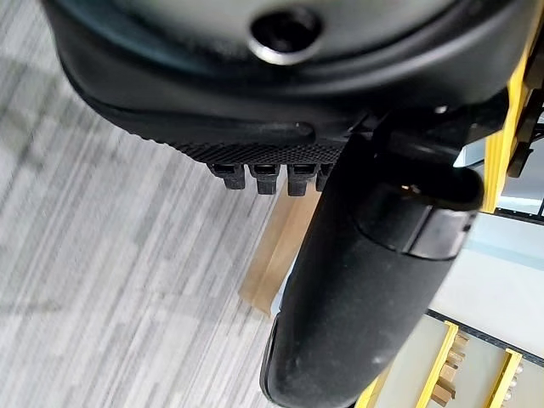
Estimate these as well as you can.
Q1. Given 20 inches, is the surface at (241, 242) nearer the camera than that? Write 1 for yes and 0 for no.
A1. 0

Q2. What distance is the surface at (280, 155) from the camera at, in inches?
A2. 3.7 inches.

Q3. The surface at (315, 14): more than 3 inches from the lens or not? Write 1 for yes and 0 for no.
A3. 0

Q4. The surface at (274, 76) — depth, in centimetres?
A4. 4.6 centimetres.

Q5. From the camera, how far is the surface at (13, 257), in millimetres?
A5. 494 millimetres.

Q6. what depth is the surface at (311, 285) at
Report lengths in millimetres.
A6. 73 millimetres.

